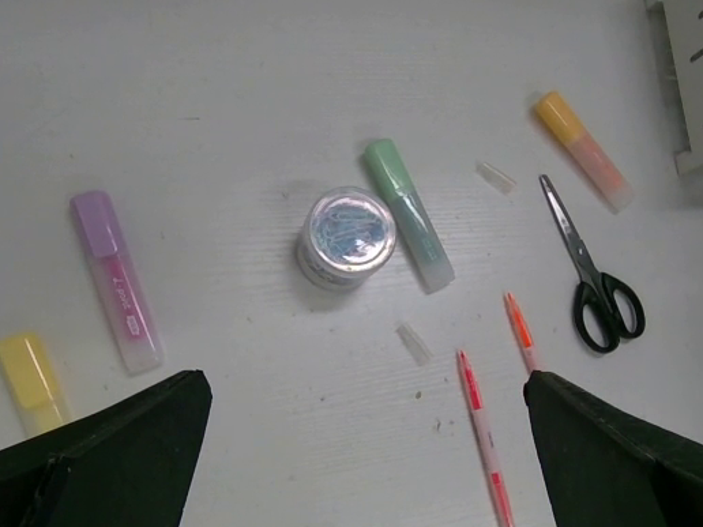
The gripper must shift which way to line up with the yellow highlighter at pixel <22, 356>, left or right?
Left, judging by the image.
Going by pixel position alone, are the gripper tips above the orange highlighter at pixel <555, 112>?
No.
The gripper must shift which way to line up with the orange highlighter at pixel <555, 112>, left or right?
Right, judging by the image.
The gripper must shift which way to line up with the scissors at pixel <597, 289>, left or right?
Right, judging by the image.
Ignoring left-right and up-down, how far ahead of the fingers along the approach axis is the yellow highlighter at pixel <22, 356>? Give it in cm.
9.9 cm in the pointing direction.
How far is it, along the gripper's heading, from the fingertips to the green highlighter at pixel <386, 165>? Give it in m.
That'd be 0.255 m.
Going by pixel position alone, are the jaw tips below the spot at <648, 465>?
No.
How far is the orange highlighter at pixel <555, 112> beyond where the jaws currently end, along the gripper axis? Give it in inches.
Looks like 13.1 in.
